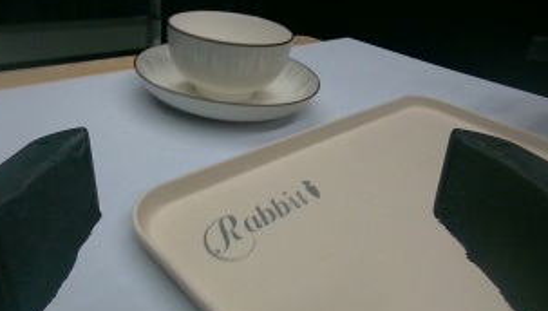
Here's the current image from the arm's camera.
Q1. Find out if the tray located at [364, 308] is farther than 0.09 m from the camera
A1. yes

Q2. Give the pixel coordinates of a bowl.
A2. [232, 47]

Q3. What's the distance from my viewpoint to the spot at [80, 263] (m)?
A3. 0.187

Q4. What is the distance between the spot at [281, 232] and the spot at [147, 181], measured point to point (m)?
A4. 0.095

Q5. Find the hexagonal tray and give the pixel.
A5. not in this picture

